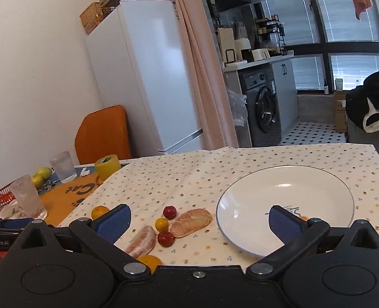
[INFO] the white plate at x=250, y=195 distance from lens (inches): 13.9
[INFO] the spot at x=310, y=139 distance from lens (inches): 81.7
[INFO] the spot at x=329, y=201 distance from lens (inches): 11.0
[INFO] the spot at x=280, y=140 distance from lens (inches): 86.4
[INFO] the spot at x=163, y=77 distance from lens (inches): 44.1
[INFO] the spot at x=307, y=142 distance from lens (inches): 80.0
